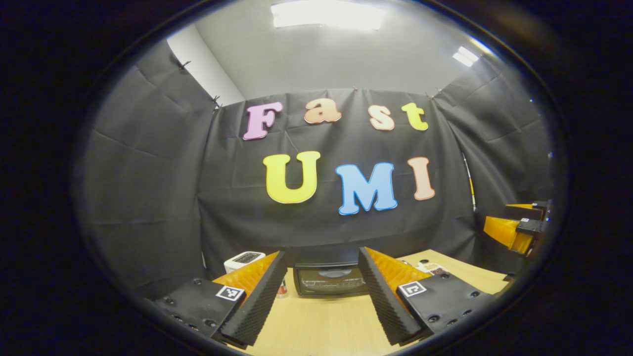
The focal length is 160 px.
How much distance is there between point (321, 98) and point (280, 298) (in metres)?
1.44

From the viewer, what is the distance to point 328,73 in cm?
161.7

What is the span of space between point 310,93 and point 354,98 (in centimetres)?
36.2

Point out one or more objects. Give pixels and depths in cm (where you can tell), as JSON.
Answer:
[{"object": "black electric oven", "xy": [329, 279], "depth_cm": 48.0}, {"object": "wooden table", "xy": [316, 326]}]

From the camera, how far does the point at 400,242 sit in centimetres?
82.6

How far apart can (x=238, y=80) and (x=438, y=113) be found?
100.76 inches

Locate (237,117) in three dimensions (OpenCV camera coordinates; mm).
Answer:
(-639, -592, 1064)

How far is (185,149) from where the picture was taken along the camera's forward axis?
769mm

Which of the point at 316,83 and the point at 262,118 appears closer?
the point at 262,118

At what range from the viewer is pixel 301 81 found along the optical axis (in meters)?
1.77

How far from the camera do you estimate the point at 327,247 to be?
84.9 cm

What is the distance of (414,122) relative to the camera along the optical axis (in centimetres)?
100.9

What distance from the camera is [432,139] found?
964mm

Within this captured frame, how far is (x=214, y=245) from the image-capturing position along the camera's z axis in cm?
83.3

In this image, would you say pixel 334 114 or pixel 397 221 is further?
pixel 334 114

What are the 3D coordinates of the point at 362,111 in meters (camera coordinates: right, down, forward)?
(0.336, -0.585, 1.025)

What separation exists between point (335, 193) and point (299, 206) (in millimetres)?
222

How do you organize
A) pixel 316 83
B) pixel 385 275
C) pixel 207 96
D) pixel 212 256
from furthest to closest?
pixel 316 83, pixel 207 96, pixel 212 256, pixel 385 275
